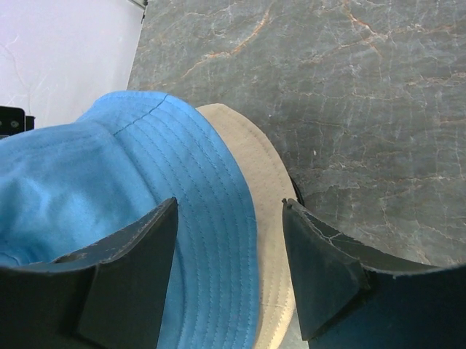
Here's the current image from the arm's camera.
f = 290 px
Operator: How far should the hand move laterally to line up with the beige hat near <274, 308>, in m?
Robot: 0.027 metres to the right
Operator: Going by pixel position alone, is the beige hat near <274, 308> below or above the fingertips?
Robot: below
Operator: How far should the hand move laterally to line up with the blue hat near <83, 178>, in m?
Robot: 0.074 metres to the left
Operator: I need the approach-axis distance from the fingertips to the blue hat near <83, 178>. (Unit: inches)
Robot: 0.3 inches
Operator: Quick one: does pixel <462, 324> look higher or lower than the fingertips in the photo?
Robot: lower
